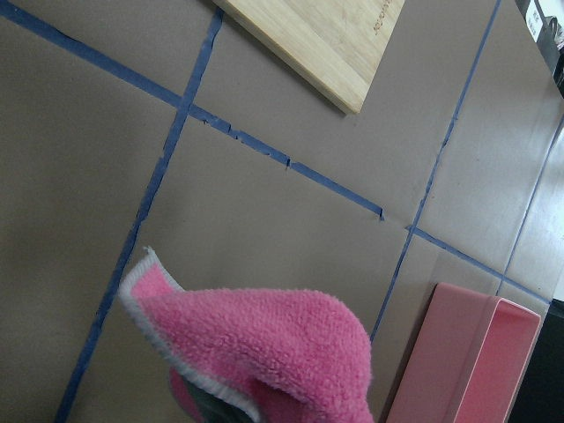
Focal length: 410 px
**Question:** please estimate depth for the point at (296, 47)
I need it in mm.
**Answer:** 383 millimeters

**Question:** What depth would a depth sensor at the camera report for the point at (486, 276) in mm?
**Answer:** 817 millimeters

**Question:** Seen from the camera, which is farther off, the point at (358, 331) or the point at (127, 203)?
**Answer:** the point at (127, 203)

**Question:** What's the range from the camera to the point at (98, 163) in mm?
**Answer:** 309 millimeters

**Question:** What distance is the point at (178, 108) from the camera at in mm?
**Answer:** 340 millimeters

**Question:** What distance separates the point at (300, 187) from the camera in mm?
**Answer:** 446 millimeters

